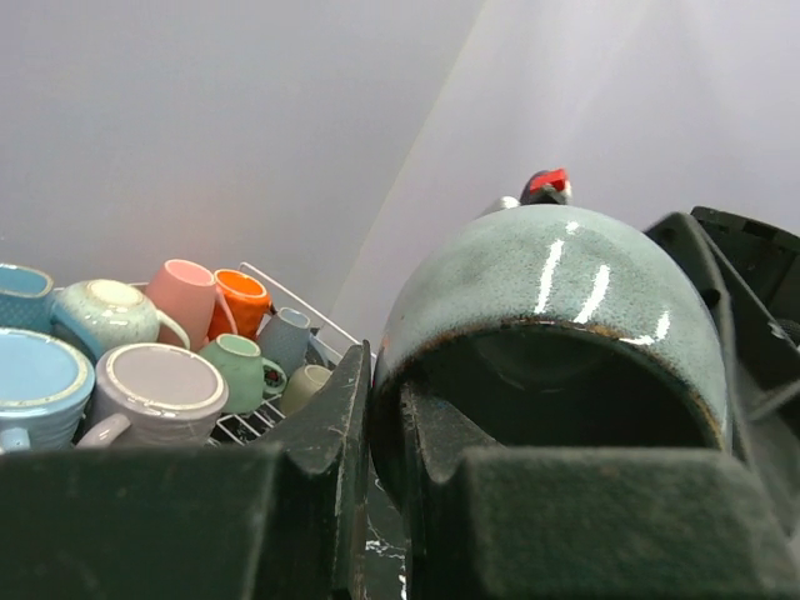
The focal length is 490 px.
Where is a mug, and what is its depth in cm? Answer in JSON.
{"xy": [159, 394], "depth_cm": 37.1}
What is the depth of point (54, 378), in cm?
33.6
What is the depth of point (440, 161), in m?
0.811
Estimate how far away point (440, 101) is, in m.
0.818
